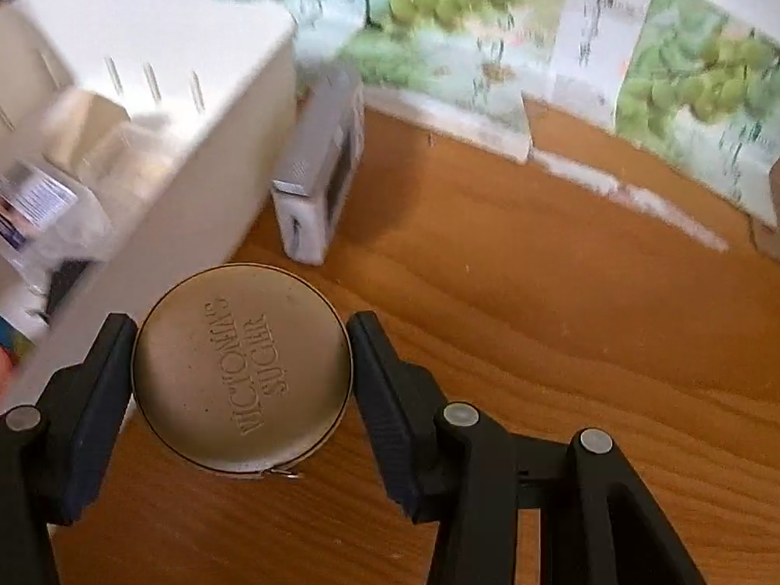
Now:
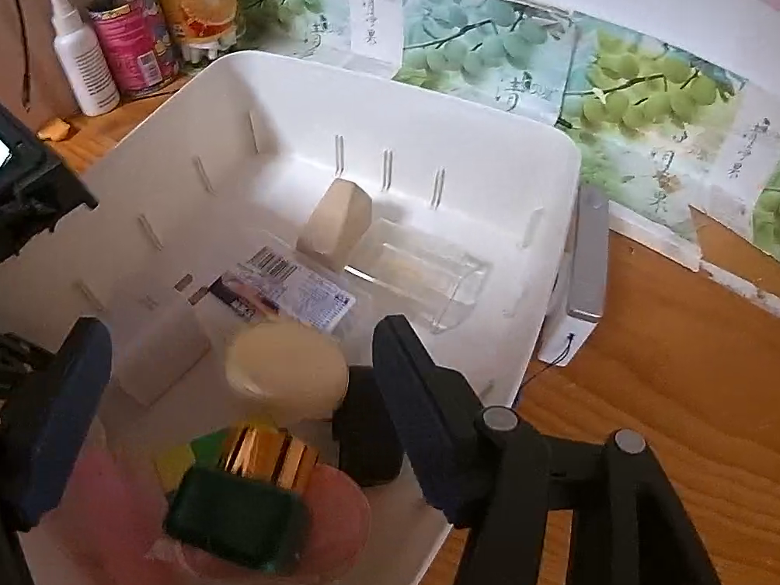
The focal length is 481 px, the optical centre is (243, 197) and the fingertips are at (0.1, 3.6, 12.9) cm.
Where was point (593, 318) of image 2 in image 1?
[309, 194]
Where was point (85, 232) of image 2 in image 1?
out of view
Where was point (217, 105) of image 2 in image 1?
[8, 46]
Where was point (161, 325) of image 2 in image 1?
out of view
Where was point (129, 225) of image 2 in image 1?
out of view
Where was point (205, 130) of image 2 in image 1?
out of view
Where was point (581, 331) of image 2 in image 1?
[307, 215]
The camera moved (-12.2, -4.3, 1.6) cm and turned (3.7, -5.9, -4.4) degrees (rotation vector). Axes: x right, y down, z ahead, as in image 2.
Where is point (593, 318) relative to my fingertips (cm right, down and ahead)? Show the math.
In image 1: (309, 194)
Lens distortion: too large to triangulate
Depth by eye ≈ 17.7 cm
Right of the camera ≈ 16.5 cm
Down from the camera ≈ 5.7 cm
From the fingertips = (right, down, depth) - fingertips = (16.5, 5.7, 17.7) - (0.1, 3.6, 12.9) = (16.4, 2.1, 4.8) cm
Between the fingers? no
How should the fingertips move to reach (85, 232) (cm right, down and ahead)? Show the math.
In image 1: out of view, so can't triangulate
Depth by eye ≈ 27.4 cm
Right of the camera ≈ -9.4 cm
Down from the camera ≈ 2.1 cm
From the fingertips = (right, down, depth) - fingertips = (-9.4, 2.1, 27.4) - (0.1, 3.6, 12.9) = (-9.5, -1.5, 14.5) cm
Between the fingers? no
